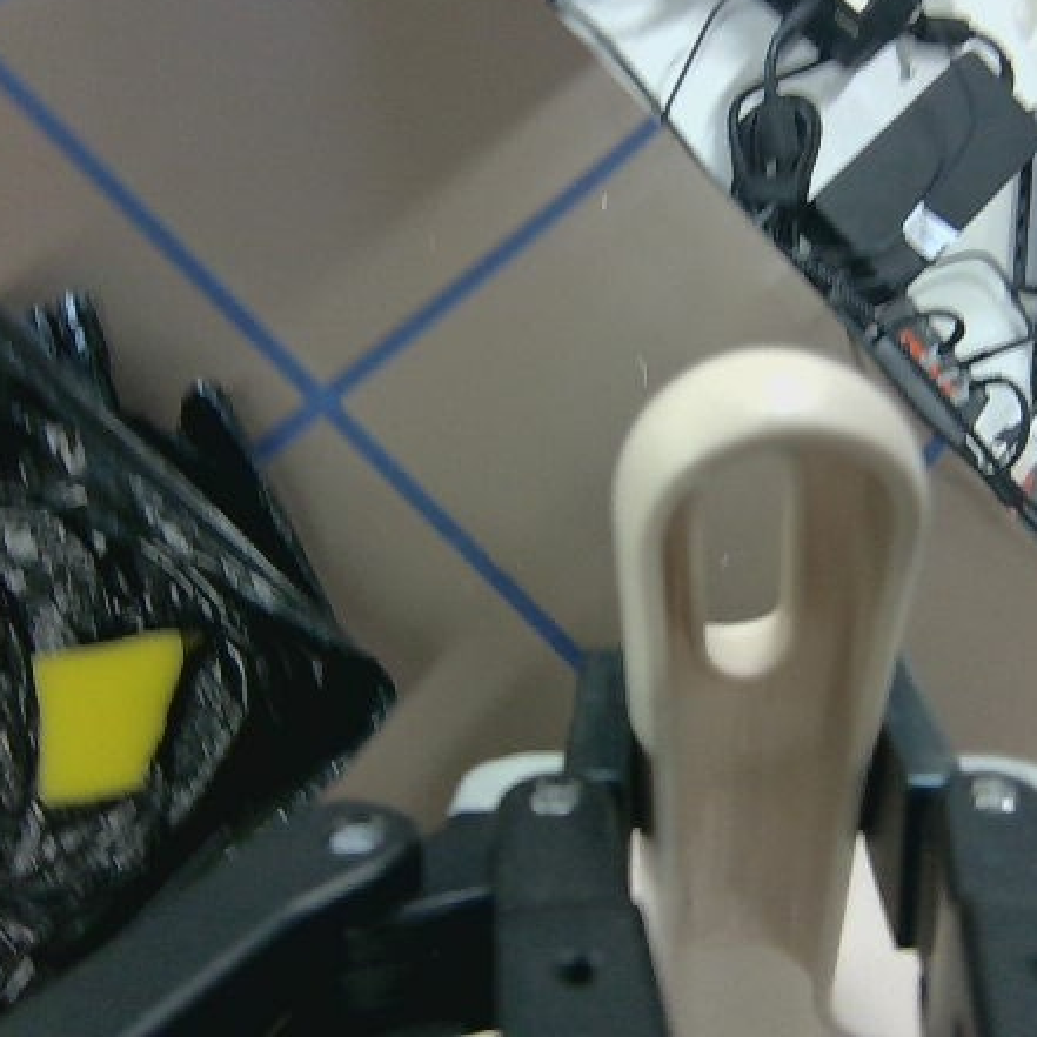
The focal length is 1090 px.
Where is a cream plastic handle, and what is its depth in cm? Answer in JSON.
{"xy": [755, 713], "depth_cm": 15.0}
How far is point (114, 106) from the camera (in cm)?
54.3
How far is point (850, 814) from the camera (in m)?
0.149
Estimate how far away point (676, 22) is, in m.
0.696
